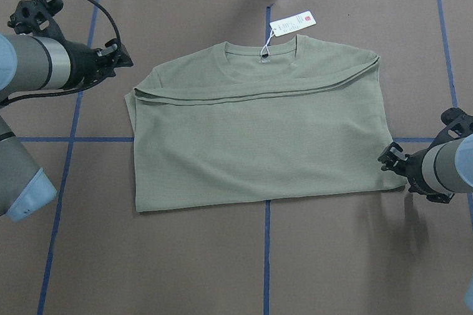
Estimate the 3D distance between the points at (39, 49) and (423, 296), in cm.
72.8
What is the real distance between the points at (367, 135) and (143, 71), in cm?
50.3
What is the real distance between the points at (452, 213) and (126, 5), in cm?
85.8
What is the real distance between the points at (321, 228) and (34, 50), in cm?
54.2
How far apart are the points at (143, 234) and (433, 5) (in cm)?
83.5
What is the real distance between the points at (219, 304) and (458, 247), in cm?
45.7
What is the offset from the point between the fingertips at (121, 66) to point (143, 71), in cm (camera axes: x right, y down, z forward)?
0.4, -2.6, 12.7
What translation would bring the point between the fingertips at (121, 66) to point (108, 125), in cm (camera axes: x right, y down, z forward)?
-5.4, 10.1, 7.4
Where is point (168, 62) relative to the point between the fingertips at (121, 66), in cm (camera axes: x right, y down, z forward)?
5.7, -4.6, 13.1
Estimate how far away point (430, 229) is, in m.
0.832
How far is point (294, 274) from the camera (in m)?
0.801
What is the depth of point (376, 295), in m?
0.791
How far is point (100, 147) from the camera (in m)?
0.892
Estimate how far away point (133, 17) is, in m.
1.007
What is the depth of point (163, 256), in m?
0.812
